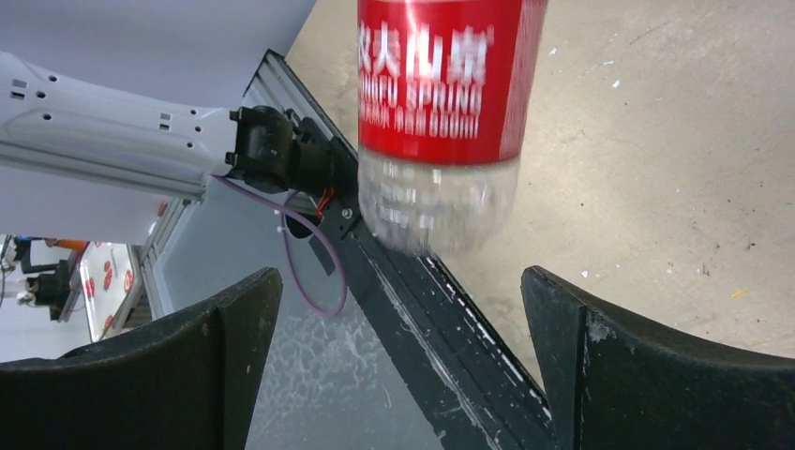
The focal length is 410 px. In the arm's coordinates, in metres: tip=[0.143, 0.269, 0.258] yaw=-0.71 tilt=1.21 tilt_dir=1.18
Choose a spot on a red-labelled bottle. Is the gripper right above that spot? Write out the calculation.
Red-labelled bottle: at (448, 51)
Where the gripper would land: (590, 295)
Error right in the picture: about 0.041 m, after correcting for the viewing angle (in raw pixels, the point is left of the landing spot)
Error up in the picture: about 0.058 m
Picture right, in the arm's axes = (cos(yaw), sin(yaw)) = (cos(-0.71), sin(-0.71)) = (0.758, -0.652)
Picture up, in the arm's axes = (-sin(yaw), cos(yaw)) = (0.652, 0.758)
Move = error right * picture right + error up * picture up = 0.041 * (0.758, -0.652) + 0.058 * (0.652, 0.758) = (0.069, 0.017) m
Target = tip + move = (0.143, 0.269) + (0.069, 0.017) = (0.212, 0.286) m
Length of the move = sqrt(0.069^2 + 0.017^2) = 0.071 m
Lined up (within 0.02 m)? 0.071 >= 0.02, so no
